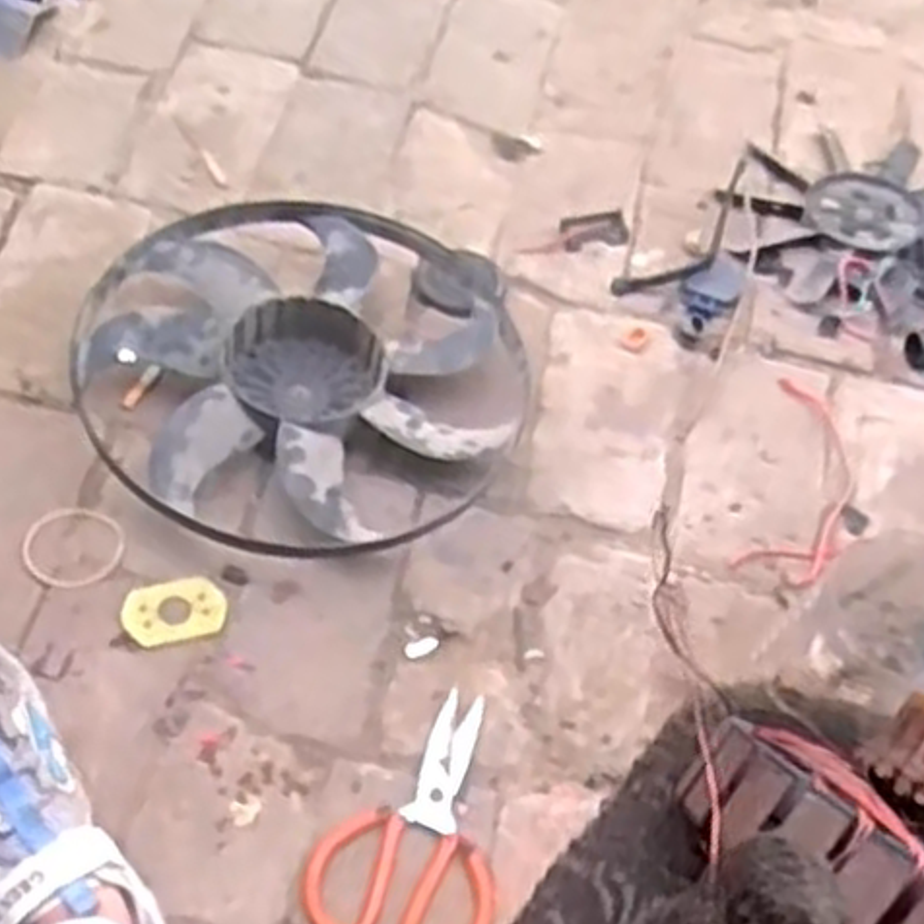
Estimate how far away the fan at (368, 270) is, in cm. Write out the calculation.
Opposite edges: (67, 378), (532, 378)
Real size ≈ 37.1 cm
Apparent size = 532 - 67 = 465 px
Focal length ≈ 1350 px
Depth = focal length × real size / apparent size = 1350 × 37.1 / 465 = 107.7 cm
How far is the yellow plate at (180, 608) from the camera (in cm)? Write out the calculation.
Opposite edges: (120, 622), (228, 601)
Real size ≈ 7.9 cm
Apparent size = √((228 - 120)² + (622 - 601)²) = 110 px
Depth = focal length × real size / apparent size = 1350 × 7.9 / 110 = 97.0 cm
